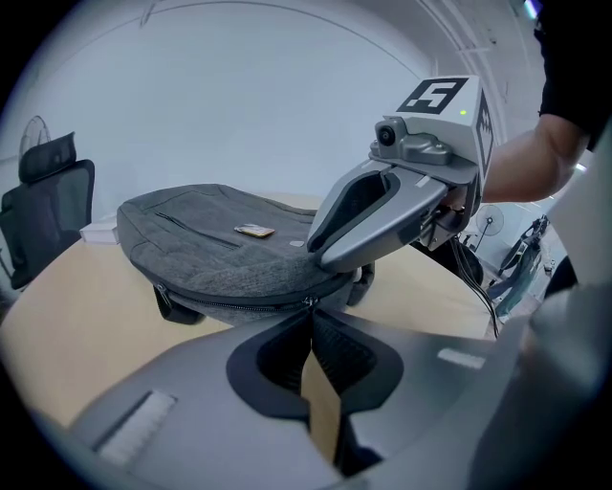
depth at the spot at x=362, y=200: 13.5 centimetres
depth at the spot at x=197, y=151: 58.5 centimetres
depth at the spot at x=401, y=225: 7.9 centimetres
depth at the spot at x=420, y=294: 19.7 centimetres
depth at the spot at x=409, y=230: 8.3 centimetres
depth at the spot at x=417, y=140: 8.4 centimetres
